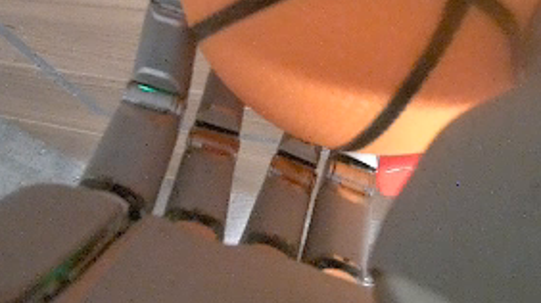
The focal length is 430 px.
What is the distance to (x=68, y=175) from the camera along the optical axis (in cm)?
74.7

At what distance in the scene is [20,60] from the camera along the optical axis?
42.3cm

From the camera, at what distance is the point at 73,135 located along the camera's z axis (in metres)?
0.632

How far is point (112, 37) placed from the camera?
33.5 centimetres

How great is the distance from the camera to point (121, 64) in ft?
1.221

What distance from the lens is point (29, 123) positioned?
0.620m
